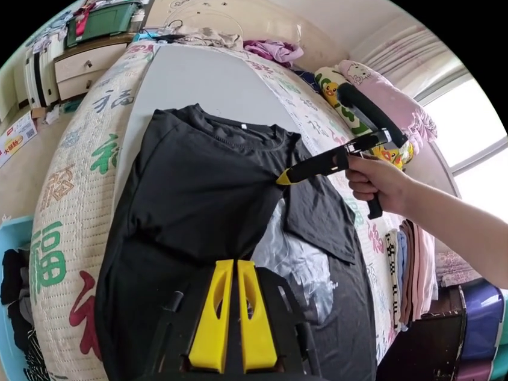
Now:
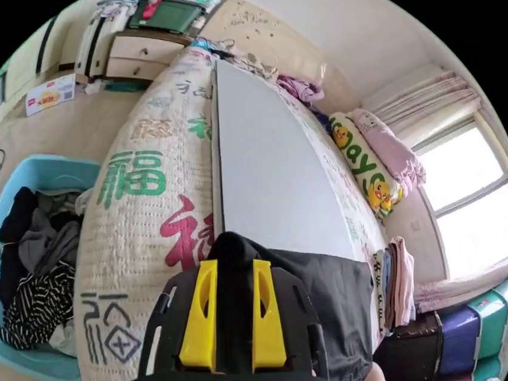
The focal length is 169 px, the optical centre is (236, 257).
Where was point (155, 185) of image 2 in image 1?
[57, 270]
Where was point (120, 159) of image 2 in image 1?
[35, 242]
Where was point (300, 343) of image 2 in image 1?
on the gripper
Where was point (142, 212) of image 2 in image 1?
[54, 305]
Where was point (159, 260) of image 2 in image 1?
[76, 351]
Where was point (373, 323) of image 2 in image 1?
[384, 326]
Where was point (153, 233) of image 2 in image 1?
[66, 326]
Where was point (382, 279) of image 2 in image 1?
[397, 265]
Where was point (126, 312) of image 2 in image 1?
out of view
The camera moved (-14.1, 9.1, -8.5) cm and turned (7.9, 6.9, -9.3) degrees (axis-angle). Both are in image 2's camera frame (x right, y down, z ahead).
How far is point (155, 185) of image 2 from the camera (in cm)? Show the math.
In image 1: (57, 270)
Lens distortion: too large to triangulate
Depth ≈ 20.0 cm
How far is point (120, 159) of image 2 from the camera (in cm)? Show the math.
In image 1: (35, 242)
Lens distortion: too large to triangulate
Depth ≈ 19.3 cm
